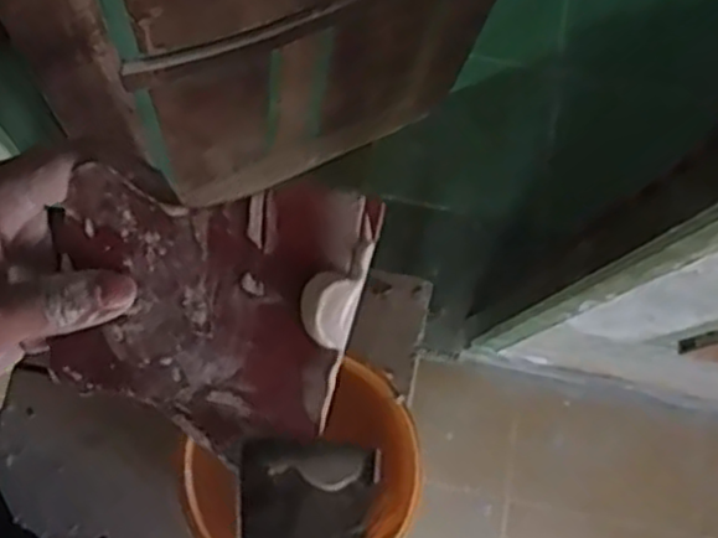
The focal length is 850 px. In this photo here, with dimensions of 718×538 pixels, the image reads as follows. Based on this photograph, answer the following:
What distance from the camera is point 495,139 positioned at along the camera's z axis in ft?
6.099

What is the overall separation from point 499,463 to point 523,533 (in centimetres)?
14.2

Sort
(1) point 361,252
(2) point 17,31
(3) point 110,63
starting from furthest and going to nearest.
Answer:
(3) point 110,63, (2) point 17,31, (1) point 361,252

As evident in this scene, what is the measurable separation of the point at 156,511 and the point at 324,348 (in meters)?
0.483

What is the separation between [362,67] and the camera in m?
1.513

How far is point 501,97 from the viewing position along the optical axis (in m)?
1.844

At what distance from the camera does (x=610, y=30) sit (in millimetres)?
2153

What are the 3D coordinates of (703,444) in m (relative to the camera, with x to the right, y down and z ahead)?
(0.683, 0.344, 1.820)

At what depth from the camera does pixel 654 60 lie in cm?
211.6

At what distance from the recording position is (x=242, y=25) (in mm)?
1143

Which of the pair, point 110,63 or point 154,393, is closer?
point 154,393

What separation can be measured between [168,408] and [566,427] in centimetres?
161.1

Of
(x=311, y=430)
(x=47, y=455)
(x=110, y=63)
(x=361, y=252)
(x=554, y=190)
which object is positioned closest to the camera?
(x=361, y=252)

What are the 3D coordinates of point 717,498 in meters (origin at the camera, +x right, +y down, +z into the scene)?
(0.704, 0.449, 1.819)

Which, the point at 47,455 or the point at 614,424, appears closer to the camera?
the point at 47,455

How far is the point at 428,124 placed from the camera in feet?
6.190

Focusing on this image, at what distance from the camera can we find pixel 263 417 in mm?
317

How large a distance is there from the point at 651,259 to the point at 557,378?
83.3cm

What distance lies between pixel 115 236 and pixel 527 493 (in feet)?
5.448

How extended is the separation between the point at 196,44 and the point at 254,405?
35.64 inches

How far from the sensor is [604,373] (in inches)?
69.18

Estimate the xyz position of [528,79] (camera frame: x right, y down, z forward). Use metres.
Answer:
(0.364, -0.409, 1.845)

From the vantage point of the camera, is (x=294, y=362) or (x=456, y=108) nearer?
(x=294, y=362)
